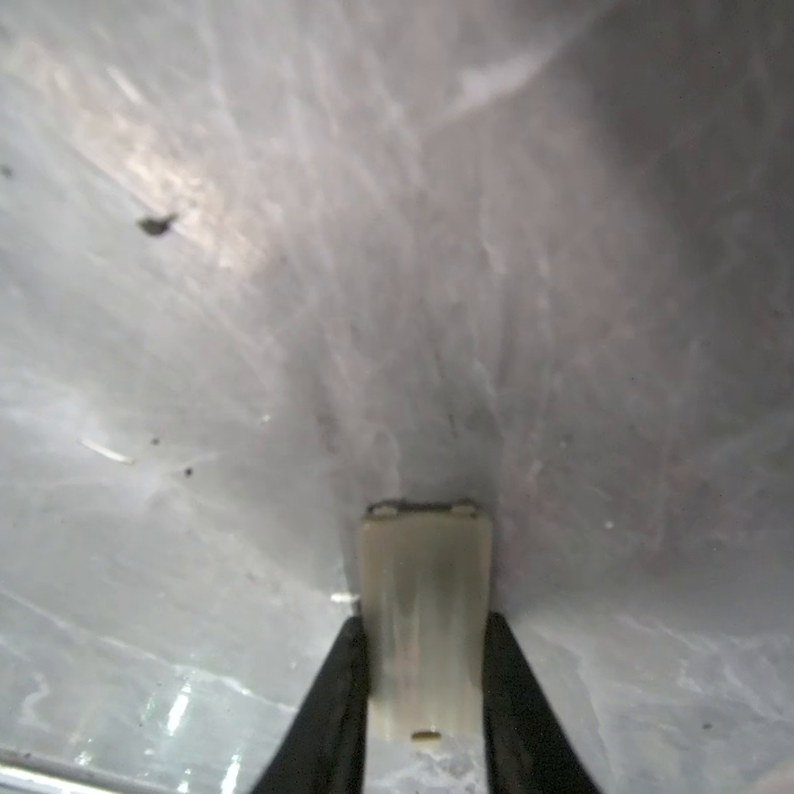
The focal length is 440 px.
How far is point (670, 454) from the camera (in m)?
0.075
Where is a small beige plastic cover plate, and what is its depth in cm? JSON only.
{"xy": [421, 550], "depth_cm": 8.0}
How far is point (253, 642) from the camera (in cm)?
10.1
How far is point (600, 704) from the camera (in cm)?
12.2
